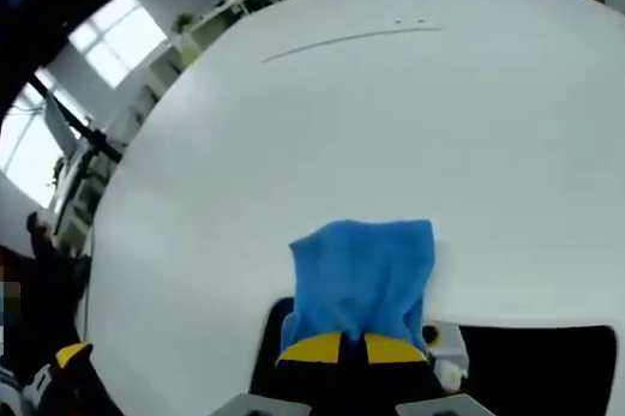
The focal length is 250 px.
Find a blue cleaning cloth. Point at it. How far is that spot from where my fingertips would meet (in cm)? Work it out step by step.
Where the fingertips would meet: at (359, 323), depth ≈ 12.8 cm
Blue cleaning cloth: at (362, 272), depth ≈ 11.2 cm
Ahead = object depth - fingertip depth = 11.2 - 12.8 = -1.6 cm
Right of the fingertips ≈ 0.0 cm
Down from the fingertips ≈ -3.2 cm
Straight-line distance = √(ahead² + right² + down²) = √((-1.6)² + 0.0² + (-3.2)²) = 3.6 cm
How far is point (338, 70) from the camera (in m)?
0.269
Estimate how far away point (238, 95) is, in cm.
33.3
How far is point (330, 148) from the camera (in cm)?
21.1
